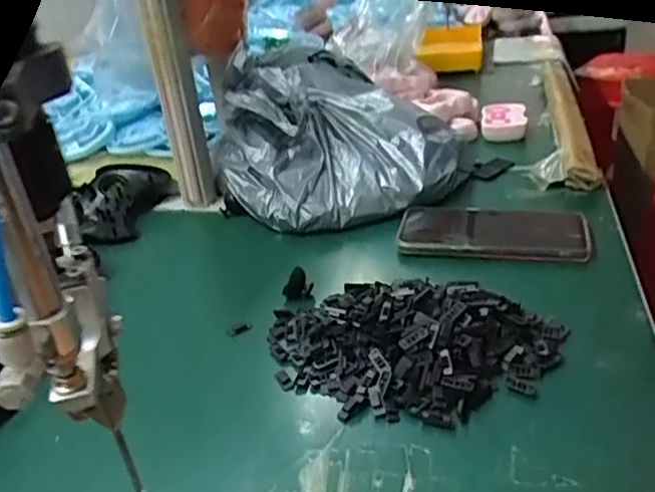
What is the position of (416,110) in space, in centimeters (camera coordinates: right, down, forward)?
(9.4, -14.2, 67.1)

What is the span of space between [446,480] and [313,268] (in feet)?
0.993

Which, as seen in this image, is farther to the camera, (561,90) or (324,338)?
(561,90)

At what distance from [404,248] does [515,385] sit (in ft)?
0.604

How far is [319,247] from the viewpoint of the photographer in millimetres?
619

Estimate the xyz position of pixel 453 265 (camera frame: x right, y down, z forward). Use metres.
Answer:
(0.111, 0.017, 0.557)

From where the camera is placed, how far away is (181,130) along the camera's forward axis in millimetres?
673

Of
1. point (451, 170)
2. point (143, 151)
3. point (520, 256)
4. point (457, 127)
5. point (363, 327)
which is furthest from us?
point (143, 151)

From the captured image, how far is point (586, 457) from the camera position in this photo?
0.343 metres

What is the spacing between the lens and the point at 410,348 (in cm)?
41.8

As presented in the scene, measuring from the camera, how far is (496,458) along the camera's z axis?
360 mm

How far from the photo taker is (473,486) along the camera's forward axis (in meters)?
0.341

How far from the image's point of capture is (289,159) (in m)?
0.670

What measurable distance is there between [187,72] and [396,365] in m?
0.395

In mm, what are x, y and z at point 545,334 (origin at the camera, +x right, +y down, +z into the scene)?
(149, 61, 435)

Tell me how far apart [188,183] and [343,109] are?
0.188 meters

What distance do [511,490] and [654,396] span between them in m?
0.117

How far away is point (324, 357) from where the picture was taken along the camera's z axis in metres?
0.445

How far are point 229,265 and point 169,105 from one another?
0.615 ft

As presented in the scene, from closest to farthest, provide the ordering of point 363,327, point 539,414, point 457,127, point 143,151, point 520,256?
point 539,414
point 363,327
point 520,256
point 457,127
point 143,151

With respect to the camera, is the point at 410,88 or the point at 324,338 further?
the point at 410,88

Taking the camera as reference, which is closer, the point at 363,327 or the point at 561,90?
the point at 363,327

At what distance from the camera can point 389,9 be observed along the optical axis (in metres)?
1.085
